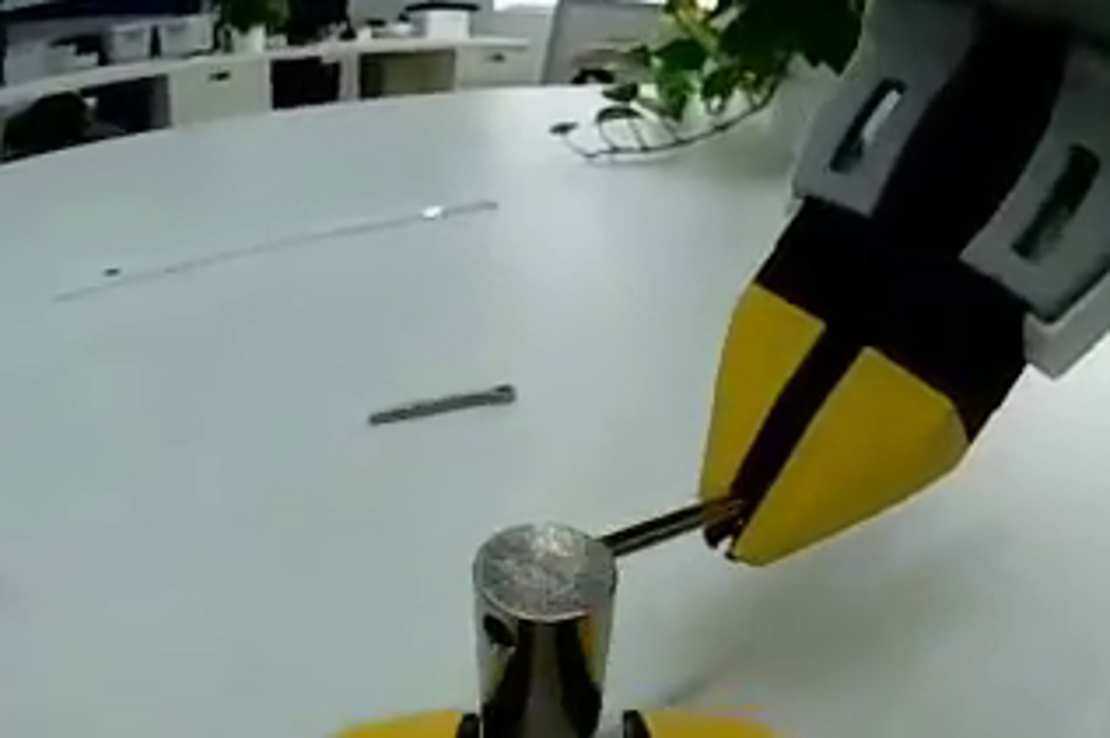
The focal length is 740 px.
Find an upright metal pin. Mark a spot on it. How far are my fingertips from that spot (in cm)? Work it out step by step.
Where the fingertips would meet: at (557, 731), depth ≈ 11.6 cm
Upright metal pin: at (547, 648), depth ≈ 9.2 cm
Forward = object depth − fingertip depth = 9.2 − 11.6 = -2.4 cm
Right of the fingertips ≈ -0.2 cm
Down from the fingertips ≈ -2.4 cm
Distance = √(forward² + right² + down²) = √((-2.4)² + (-0.2)² + (-2.4)²) = 3.4 cm
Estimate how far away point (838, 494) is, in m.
0.119
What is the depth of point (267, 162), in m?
0.621
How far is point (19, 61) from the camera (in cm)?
360.5
